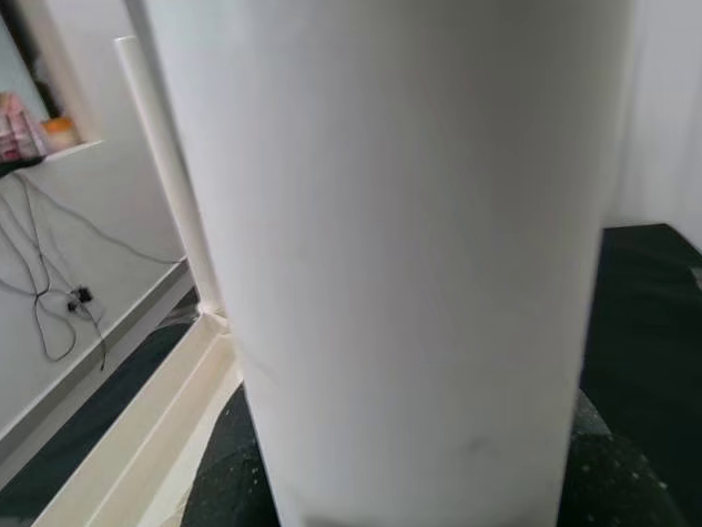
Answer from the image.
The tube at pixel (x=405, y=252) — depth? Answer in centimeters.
approximately 5.0 centimeters
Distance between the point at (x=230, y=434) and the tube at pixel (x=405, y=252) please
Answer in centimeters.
approximately 4.6 centimeters
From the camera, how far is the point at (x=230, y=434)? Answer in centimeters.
approximately 7.5 centimeters
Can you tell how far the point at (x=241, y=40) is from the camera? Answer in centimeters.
approximately 4.5 centimeters
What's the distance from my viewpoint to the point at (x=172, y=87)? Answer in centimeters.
approximately 5.3 centimeters
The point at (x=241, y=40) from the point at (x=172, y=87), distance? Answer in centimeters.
approximately 1.3 centimeters
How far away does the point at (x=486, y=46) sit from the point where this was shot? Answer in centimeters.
approximately 4.3 centimeters
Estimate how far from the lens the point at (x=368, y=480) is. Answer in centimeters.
approximately 6.3 centimeters
